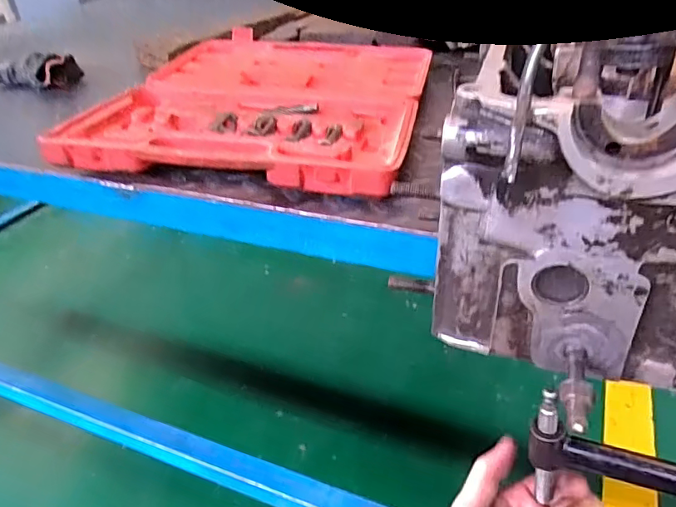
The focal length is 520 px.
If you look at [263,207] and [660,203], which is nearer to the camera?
[660,203]

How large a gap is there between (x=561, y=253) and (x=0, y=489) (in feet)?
3.88

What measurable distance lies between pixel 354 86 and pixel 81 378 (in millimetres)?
1219

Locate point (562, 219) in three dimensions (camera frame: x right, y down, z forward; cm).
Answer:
(9.4, -1.4, 22.2)

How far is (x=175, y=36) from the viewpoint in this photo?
833 millimetres

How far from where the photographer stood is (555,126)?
0.20m

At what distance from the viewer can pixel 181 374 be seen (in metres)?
1.23

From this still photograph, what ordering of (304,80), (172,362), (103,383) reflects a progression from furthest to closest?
(103,383)
(172,362)
(304,80)

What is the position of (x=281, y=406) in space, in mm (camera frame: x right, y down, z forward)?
(-125, 334, 1129)

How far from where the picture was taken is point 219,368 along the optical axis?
122.6 cm

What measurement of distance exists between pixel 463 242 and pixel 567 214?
4.8cm

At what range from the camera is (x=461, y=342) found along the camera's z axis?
0.926ft

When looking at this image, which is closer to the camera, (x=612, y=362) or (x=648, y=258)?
(x=648, y=258)

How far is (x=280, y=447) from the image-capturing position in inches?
40.62

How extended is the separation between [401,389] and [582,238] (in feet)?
2.99

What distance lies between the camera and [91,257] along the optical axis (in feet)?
5.11

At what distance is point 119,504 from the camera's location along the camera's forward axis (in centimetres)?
95.3

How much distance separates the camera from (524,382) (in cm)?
117.5

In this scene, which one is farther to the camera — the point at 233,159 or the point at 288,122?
the point at 288,122

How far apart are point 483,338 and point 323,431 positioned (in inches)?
33.18

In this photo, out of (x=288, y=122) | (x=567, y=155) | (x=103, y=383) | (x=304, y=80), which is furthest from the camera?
(x=103, y=383)

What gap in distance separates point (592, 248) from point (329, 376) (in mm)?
996

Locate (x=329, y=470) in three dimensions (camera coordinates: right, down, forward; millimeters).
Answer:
(-17, 412, 987)
